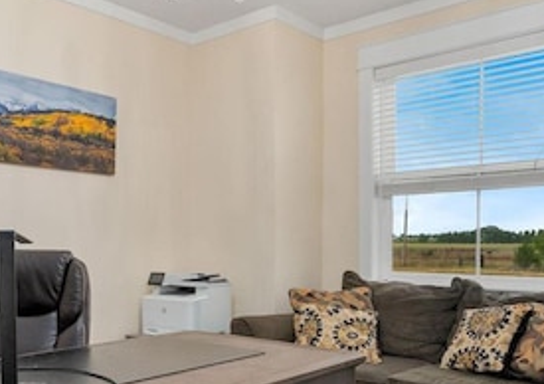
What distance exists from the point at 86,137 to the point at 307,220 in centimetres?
166

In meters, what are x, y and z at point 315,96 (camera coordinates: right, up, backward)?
(0.27, 0.67, -4.63)

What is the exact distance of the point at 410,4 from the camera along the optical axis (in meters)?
4.38

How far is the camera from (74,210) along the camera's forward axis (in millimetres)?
3654

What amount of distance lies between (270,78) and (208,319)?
1655 millimetres

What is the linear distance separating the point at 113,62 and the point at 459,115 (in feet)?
7.36

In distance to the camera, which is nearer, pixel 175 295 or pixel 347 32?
pixel 175 295

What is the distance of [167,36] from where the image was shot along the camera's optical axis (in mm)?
4461

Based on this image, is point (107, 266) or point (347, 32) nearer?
point (107, 266)

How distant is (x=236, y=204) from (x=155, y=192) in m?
0.59

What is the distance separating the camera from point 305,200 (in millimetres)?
4415

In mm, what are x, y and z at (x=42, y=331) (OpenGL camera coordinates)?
(-984, -595, -2401)

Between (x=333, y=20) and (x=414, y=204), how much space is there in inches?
55.7

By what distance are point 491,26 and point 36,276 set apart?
310 centimetres

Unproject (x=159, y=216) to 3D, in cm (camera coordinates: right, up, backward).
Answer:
(-83, -18, -429)

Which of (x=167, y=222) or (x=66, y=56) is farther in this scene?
(x=167, y=222)

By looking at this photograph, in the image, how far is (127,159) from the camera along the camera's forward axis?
161 inches

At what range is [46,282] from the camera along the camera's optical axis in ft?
8.03

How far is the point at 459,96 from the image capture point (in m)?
4.24

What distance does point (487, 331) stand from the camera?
10.6ft

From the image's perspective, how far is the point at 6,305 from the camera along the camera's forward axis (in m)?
1.20
